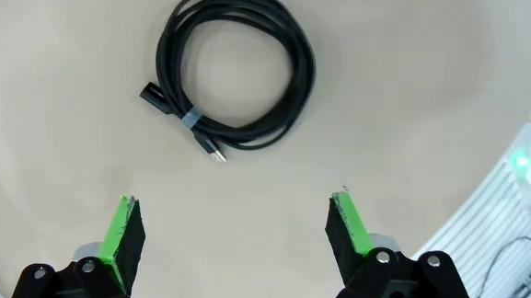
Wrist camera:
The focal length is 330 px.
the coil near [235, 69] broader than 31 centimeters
No.

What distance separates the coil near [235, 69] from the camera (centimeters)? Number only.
29.4

